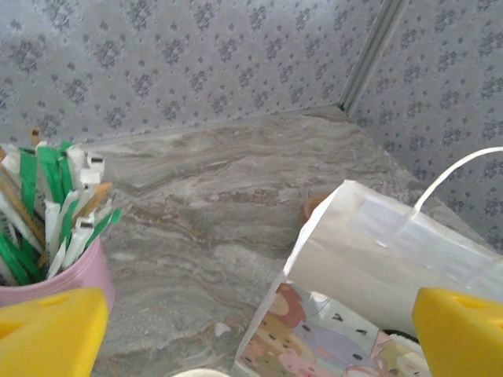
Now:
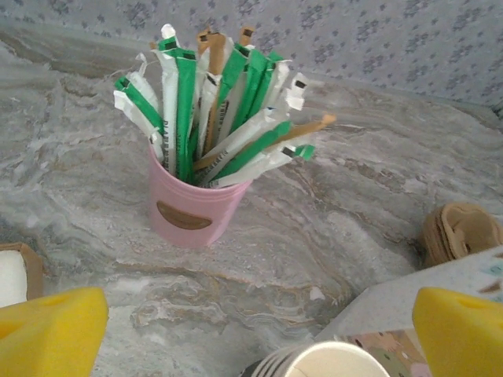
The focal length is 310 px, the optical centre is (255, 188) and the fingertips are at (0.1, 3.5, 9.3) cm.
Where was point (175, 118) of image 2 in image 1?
out of view
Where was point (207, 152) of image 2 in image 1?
[44, 246]
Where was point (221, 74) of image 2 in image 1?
[19, 177]
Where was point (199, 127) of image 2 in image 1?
[19, 229]
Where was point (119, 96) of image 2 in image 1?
out of view
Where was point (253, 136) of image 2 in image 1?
[57, 222]
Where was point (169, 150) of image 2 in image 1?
out of view
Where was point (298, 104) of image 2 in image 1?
[95, 178]
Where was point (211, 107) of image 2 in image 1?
[17, 209]
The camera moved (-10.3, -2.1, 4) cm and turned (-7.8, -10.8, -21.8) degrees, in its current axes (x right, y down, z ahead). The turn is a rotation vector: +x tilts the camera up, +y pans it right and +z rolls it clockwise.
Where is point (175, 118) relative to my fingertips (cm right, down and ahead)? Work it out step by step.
Same point in image 1: out of view, so can't triangulate
Estimated depth ~ 25.4 cm
Right of the camera = (x - centre x) * depth / focal length = (175 - 255) * 25.4 / 310 = -6.6 cm
Down from the camera = (y - centre y) * depth / focal length = (118 - 188) * 25.4 / 310 = -5.7 cm
From the fingertips = (right, down, depth) - fingertips = (-6.6, -5.7, 25.4) - (0.1, 3.5, 9.3) = (-6.7, -9.2, 16.1) cm
Between the fingers? no
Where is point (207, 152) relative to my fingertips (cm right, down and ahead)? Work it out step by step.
Same point in image 1: (44, 246)
Lens distortion: small
With the camera's turn undone = (44, 246) rotated by (7.8, 10.8, 21.8) degrees = (121, 137)
Shift in x = 121 - 207 = -86 px
Pixels from centre = 121 - 255 = -134 px
Depth = (focal length * move right - pixels from centre * move ahead) / shift = (310 * (-10.3) - (-134) * 4) / (-86) = (-3193 - (-536)) / (-86) = -2657 / (-86) = 30.9 cm
Right of the camera = (x - centre x) * depth / focal length = (207 - 255) * 30.9 / 310 = -4.8 cm
Down from the camera = (y - centre y) * depth / focal length = (152 - 188) * 30.9 / 310 = -3.6 cm
From the fingertips = (right, down, depth) - fingertips = (-4.8, -3.6, 30.9) - (0.1, 3.5, 9.3) = (-4.9, -7.1, 21.6) cm
Between the fingers? no
